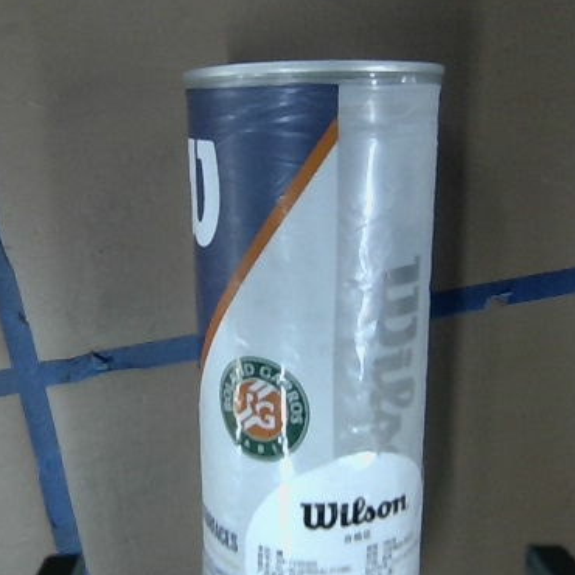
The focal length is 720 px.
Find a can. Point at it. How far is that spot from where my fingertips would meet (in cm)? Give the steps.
Where the fingertips would meet: pixel (300, 571), depth ≈ 16.0 cm
Can: pixel (313, 154), depth ≈ 18.7 cm
Forward = object depth - fingertip depth = 18.7 - 16.0 = 2.7 cm
Right of the fingertips ≈ 0.5 cm
Down from the fingertips ≈ -9.8 cm
Distance = sqrt(forward^2 + right^2 + down^2) = sqrt(2.7^2 + 0.5^2 + (-9.8)^2) = 10.2 cm
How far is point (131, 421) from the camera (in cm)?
27.5
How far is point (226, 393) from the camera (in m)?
0.209
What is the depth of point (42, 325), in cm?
26.4
